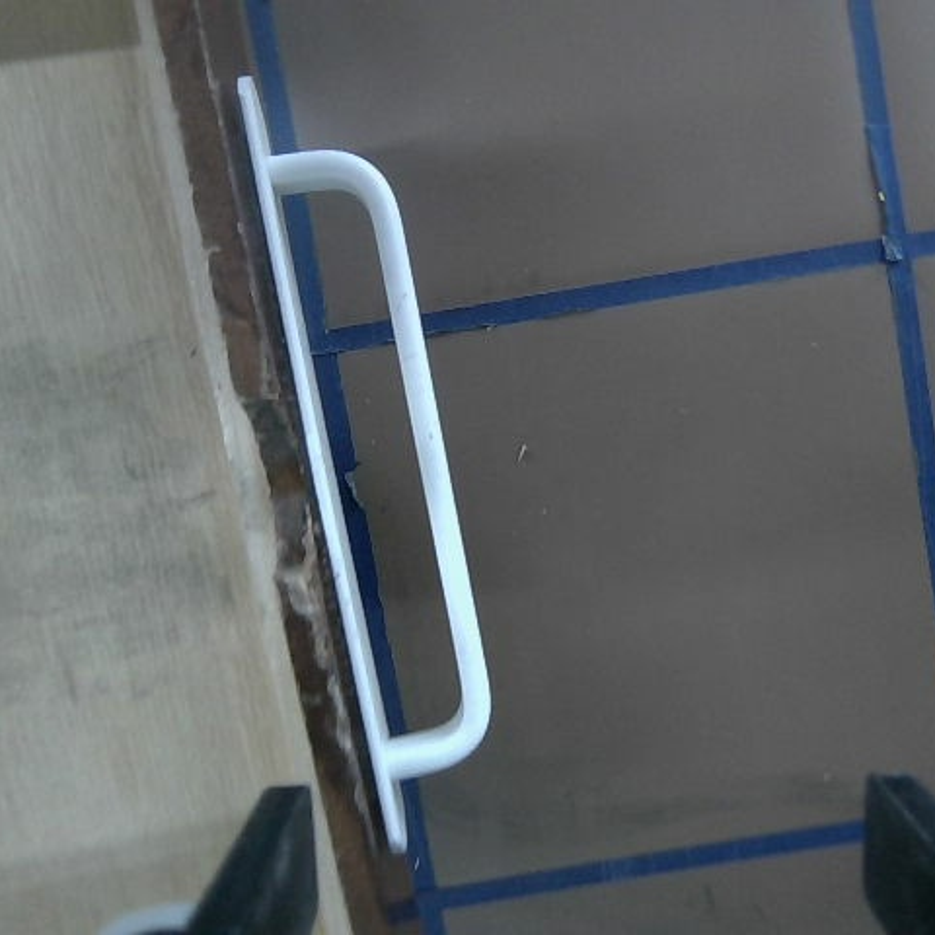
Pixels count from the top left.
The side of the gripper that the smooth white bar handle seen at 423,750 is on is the left.
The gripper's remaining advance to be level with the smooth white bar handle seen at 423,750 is 3in.
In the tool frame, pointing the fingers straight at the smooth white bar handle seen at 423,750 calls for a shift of 1in to the left and 1in down.
